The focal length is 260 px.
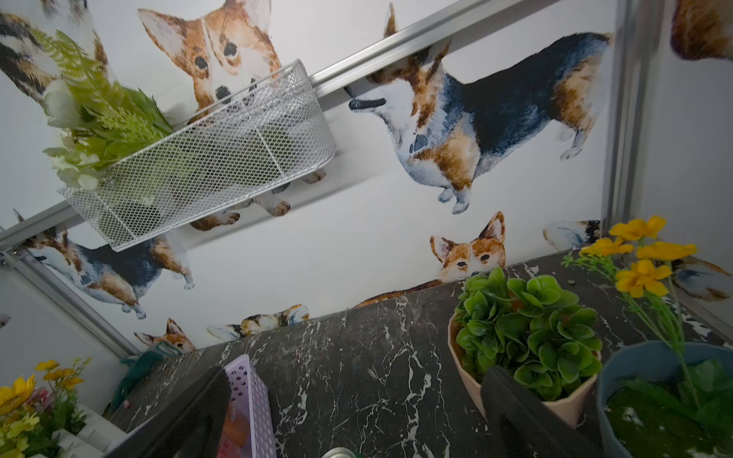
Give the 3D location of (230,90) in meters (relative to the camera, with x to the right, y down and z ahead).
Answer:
(-0.205, -0.217, 0.421)

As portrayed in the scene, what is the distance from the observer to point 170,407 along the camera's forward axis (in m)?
0.07

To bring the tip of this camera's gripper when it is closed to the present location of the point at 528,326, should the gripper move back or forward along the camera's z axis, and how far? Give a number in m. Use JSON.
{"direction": "forward", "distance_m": 0.159}

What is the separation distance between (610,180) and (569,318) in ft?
1.10

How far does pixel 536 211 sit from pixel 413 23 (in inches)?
14.75

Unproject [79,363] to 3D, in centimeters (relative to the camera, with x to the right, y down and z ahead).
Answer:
(-58.0, 25.8, 53.7)

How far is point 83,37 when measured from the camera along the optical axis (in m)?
0.40

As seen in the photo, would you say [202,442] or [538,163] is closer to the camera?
[202,442]

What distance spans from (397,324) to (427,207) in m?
0.22

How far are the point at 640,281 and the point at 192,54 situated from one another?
0.60m

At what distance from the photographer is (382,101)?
1.366 feet

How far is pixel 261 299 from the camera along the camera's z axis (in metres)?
0.64

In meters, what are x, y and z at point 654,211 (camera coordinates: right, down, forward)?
(0.471, -0.030, 0.404)

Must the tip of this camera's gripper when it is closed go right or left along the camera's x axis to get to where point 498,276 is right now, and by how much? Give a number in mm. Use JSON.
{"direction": "right", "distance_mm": 161}

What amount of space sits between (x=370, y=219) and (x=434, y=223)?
127 mm

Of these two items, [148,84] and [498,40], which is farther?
[148,84]

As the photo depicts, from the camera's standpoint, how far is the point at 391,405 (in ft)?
1.29

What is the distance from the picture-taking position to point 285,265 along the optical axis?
586 millimetres

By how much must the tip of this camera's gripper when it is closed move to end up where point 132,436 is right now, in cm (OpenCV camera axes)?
(-5.3, -0.6, -3.6)

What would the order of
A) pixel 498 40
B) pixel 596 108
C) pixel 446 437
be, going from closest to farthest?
pixel 446 437 → pixel 498 40 → pixel 596 108

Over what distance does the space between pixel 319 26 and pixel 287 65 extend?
0.250 feet

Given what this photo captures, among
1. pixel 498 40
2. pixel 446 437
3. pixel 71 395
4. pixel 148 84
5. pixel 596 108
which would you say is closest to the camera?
pixel 446 437

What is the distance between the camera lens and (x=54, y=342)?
62.2cm

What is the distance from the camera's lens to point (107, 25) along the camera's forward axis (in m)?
0.39

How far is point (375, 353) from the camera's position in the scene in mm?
473

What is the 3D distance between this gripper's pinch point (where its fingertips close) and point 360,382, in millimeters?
395

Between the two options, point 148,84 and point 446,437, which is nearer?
point 446,437
